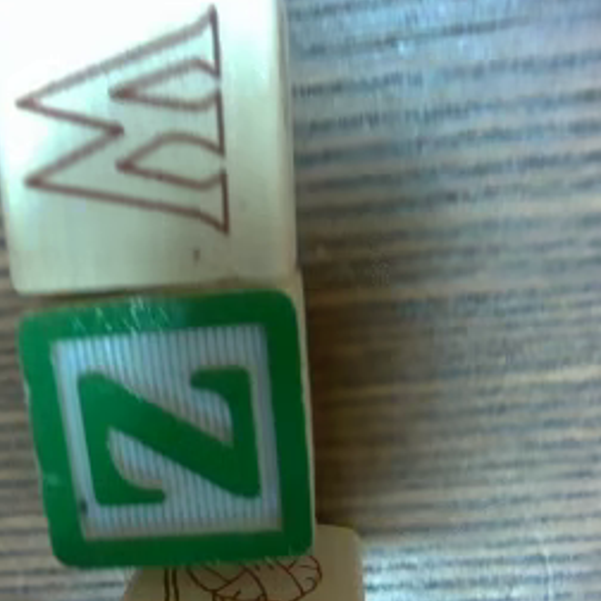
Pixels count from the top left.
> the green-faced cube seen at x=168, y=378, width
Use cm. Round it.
3 cm
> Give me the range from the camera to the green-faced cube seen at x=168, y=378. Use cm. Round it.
8 cm
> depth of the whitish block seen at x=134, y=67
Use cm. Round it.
7 cm
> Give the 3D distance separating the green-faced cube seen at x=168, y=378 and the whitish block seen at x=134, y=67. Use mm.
31 mm
